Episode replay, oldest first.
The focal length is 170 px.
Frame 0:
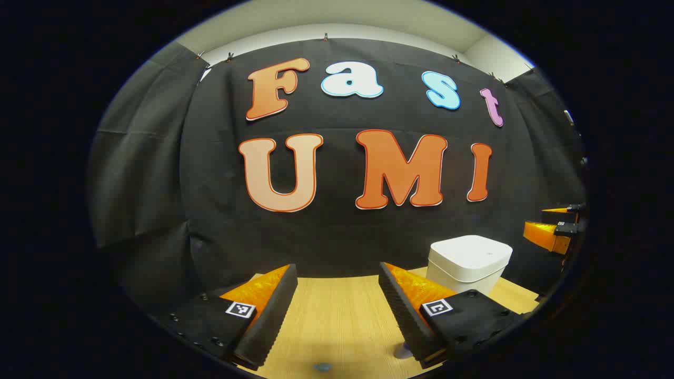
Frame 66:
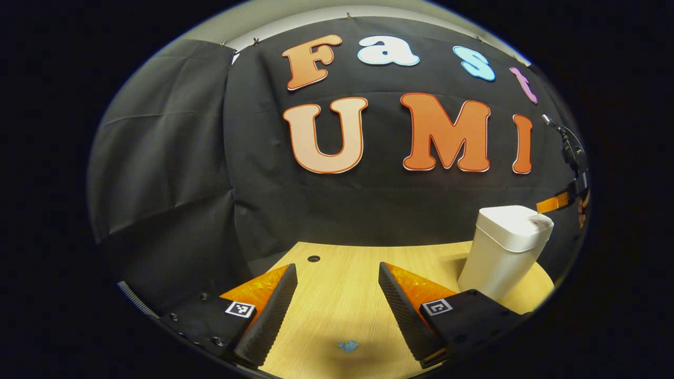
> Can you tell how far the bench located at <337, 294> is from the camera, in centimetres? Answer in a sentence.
It's 38.1 cm away.
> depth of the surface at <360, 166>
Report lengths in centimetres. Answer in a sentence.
The depth is 56.2 cm.
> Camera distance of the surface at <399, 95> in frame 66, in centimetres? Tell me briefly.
Around 45.0 cm.
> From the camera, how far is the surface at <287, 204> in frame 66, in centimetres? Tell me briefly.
68.2 cm.
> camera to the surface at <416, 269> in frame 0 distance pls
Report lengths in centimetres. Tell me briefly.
About 61.1 cm.
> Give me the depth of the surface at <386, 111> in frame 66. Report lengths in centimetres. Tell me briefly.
Roughly 48.1 cm.
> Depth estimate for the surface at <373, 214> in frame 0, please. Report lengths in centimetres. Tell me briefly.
About 57.5 cm from the camera.
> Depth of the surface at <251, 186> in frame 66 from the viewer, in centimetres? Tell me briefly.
Around 58.8 cm.
